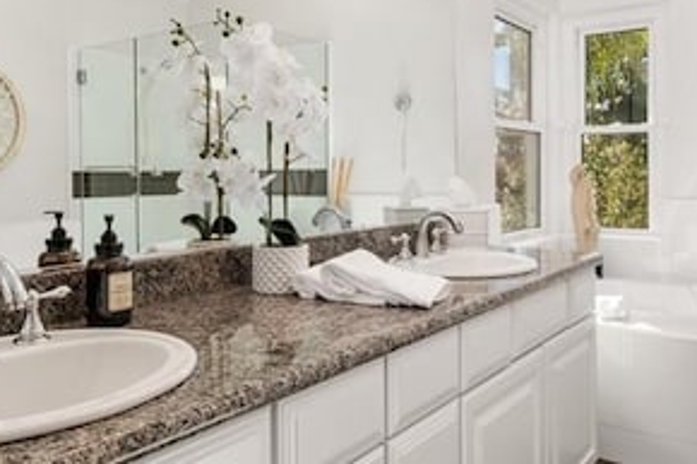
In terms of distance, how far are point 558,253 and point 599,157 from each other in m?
1.56

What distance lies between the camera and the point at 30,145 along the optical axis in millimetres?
1319

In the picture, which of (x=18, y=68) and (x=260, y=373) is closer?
(x=260, y=373)

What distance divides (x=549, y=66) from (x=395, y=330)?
2.89m

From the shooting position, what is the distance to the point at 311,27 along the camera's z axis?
6.50 ft

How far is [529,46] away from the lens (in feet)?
12.0

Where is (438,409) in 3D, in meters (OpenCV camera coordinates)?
(0.19, 0.37, 1.52)

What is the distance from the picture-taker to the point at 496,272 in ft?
6.76

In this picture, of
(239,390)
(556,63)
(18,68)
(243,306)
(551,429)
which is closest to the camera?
(239,390)

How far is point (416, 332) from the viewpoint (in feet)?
4.48

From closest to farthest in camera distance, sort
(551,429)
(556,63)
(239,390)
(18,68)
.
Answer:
1. (239,390)
2. (18,68)
3. (551,429)
4. (556,63)

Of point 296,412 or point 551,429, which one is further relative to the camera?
point 551,429

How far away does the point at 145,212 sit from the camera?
61.5 inches

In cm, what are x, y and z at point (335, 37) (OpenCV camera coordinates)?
(-4, -59, 208)

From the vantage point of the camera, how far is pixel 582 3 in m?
3.81

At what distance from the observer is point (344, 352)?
1.18m

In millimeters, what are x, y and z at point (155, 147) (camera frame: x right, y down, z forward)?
(-432, -191, 1560)

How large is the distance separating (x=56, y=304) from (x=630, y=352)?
2.18m

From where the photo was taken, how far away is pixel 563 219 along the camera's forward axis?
3.95m

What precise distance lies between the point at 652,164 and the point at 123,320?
319 centimetres

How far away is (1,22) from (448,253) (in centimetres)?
151

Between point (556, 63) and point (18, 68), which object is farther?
point (556, 63)

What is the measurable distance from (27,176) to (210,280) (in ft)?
1.75
